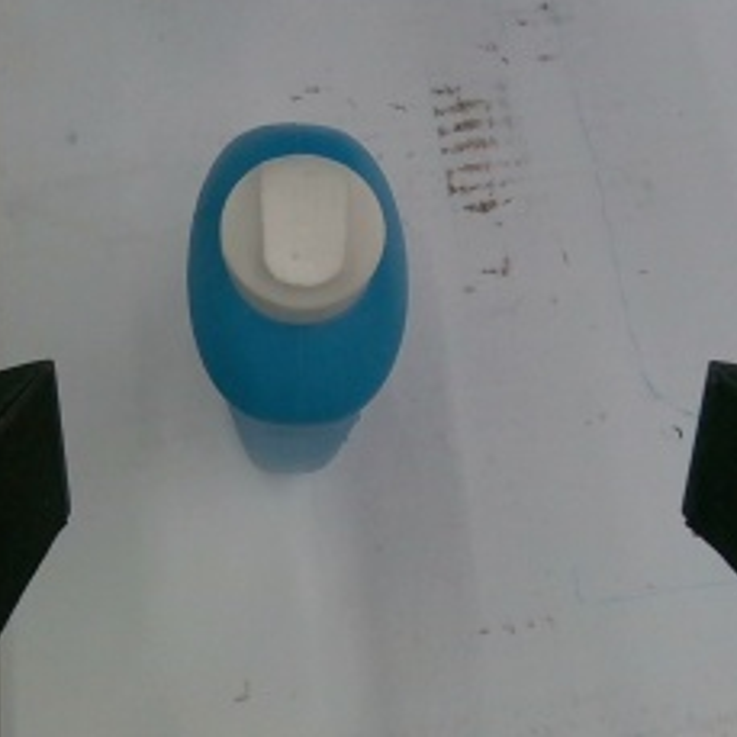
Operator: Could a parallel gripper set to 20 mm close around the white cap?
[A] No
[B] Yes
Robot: [A]
